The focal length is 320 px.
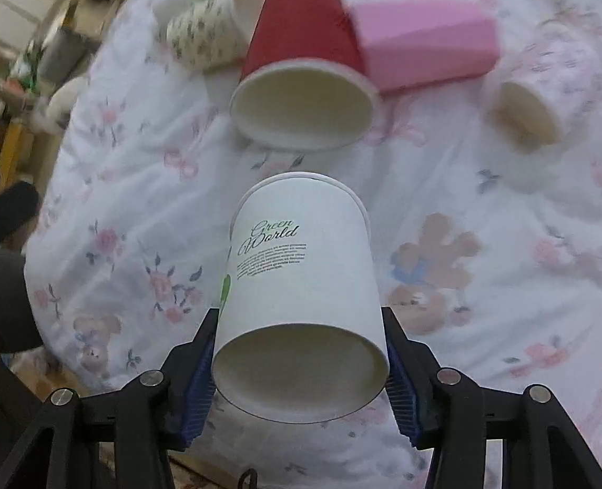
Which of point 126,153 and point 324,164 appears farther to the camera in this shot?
point 126,153

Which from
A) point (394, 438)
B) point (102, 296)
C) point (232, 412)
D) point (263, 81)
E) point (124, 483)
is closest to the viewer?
point (124, 483)

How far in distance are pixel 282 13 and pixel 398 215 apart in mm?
146

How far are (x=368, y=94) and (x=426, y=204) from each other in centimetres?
7.6

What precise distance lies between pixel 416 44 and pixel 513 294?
6.31 inches

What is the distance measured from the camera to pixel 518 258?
16.8cm

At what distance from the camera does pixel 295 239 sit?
10.0 centimetres

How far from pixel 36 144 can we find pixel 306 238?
1766mm

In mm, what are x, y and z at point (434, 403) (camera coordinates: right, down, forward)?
(34, 41, 71)

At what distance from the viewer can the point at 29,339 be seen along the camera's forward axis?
0.804 ft

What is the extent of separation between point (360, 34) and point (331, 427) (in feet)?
0.766

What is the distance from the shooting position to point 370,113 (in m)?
0.172

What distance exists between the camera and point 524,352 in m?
0.157

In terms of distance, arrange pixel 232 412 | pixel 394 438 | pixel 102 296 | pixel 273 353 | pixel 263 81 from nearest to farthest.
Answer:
1. pixel 273 353
2. pixel 263 81
3. pixel 394 438
4. pixel 232 412
5. pixel 102 296

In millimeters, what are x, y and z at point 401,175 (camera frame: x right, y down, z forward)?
(64, -44, 195)

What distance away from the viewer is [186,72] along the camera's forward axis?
0.251 meters

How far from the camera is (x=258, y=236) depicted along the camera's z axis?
0.106 metres

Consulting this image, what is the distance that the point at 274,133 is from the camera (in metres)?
0.201

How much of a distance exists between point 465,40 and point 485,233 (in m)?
0.121

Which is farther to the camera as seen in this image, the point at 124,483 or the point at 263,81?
the point at 263,81

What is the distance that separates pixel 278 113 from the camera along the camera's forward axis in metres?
0.182

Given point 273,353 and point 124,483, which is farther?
point 273,353

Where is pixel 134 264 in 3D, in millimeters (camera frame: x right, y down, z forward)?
(-133, 17, 235)
